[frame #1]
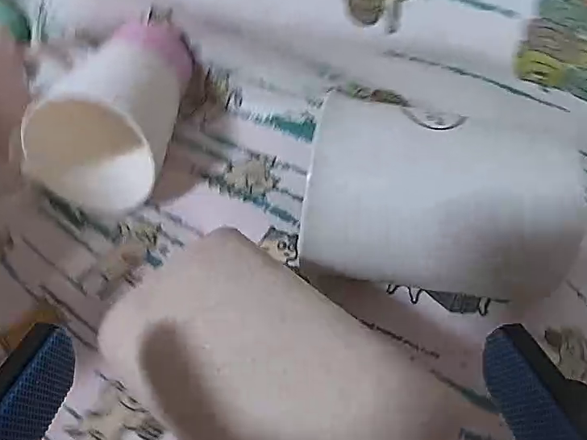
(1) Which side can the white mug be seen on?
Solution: right
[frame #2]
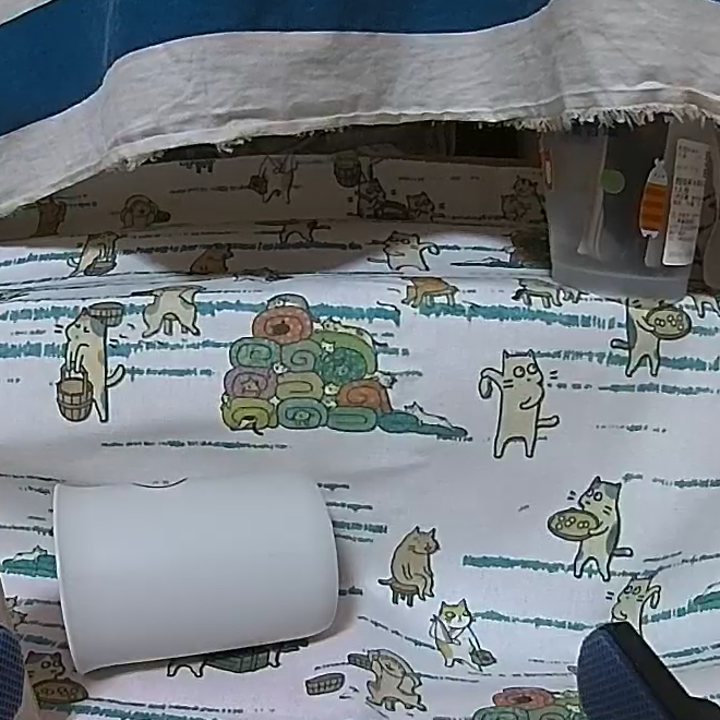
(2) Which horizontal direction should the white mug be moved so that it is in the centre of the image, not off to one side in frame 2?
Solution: right
